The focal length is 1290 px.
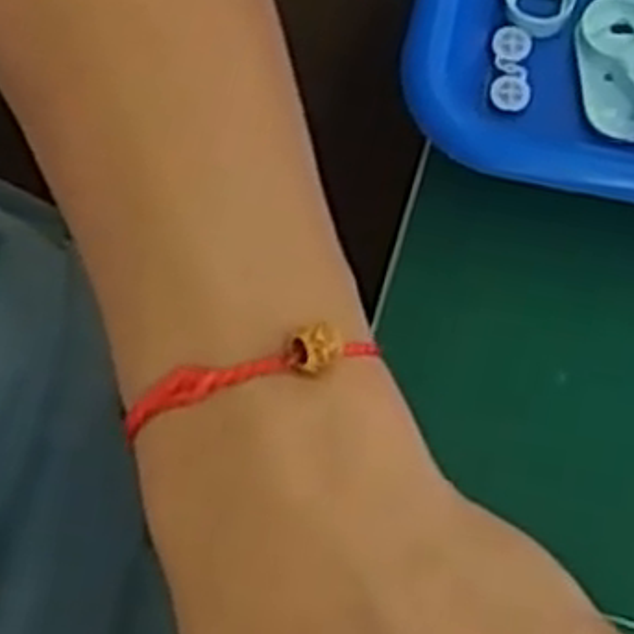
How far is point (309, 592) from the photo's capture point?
0.733 feet

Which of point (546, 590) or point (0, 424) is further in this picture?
point (0, 424)

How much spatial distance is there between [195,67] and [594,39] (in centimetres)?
13.3

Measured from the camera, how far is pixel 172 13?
0.816 ft

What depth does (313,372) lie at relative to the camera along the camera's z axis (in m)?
0.232

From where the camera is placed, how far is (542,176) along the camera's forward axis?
309 mm

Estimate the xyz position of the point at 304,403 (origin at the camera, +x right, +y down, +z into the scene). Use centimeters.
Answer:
(-0.2, 1.5, 23.2)

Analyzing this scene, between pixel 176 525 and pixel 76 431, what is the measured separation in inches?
7.25

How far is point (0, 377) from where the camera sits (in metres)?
0.410

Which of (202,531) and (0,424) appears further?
(0,424)

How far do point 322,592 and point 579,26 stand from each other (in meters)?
0.179

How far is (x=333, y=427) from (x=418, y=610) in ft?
0.114

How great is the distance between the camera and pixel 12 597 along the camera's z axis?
39.0 cm

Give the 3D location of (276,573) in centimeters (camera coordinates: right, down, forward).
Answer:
(-0.7, 4.3, 22.5)

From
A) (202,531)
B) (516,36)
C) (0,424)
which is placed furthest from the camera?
(0,424)

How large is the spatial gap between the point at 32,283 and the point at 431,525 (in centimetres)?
23.2

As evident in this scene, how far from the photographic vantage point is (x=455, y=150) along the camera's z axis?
31.2cm

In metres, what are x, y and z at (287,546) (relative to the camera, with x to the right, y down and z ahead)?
(-0.005, 0.039, 0.225)

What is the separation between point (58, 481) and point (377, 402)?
7.38 inches

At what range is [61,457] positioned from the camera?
407 millimetres

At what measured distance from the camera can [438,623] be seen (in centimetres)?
22.5

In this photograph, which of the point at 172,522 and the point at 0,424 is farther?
the point at 0,424

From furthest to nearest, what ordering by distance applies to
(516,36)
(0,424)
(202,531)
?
(0,424) > (516,36) > (202,531)
